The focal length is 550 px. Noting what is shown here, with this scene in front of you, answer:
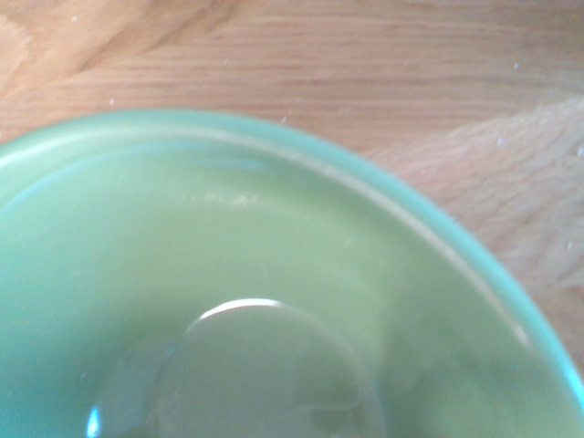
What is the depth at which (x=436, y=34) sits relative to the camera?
0.532 ft

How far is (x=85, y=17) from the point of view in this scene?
0.188 meters

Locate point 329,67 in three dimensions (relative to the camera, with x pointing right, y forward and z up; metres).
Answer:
(0.011, 0.169, 0.045)

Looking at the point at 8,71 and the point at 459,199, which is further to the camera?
the point at 8,71

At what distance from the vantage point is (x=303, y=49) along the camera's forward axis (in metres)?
0.171

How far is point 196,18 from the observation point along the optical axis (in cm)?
17.9

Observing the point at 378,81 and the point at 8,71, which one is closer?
the point at 378,81

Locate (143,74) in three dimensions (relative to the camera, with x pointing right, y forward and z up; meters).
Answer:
(-0.049, 0.183, 0.046)

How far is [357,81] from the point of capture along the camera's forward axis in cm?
16.7

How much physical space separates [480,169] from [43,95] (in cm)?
14.5

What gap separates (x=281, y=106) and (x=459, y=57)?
0.054 meters

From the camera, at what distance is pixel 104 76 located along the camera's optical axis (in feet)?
0.611

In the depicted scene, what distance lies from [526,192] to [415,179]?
30 mm

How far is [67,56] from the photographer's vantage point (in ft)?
0.621

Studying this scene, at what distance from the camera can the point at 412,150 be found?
163 mm

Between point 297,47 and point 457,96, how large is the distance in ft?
0.166

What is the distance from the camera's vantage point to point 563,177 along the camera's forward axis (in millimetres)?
154

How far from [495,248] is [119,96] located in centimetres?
12.8

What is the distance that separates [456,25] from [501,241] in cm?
6.3

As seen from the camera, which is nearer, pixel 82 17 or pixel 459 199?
pixel 459 199

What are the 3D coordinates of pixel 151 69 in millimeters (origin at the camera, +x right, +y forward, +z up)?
(-46, 183, 47)
